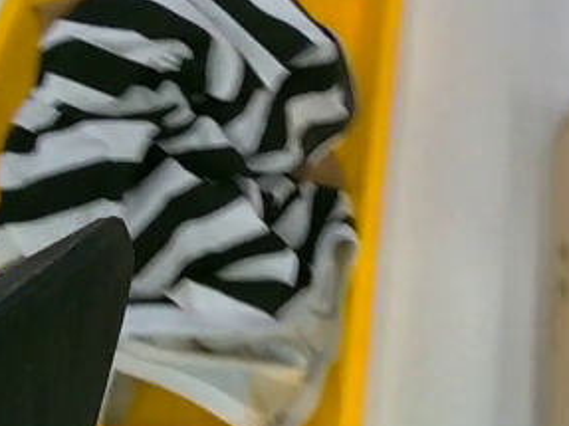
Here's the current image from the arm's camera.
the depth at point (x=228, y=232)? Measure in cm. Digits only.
39
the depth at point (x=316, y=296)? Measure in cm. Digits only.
41
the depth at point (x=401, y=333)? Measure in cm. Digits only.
47
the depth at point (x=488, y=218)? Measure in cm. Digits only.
50
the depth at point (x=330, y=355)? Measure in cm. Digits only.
43
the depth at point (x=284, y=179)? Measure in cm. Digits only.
45
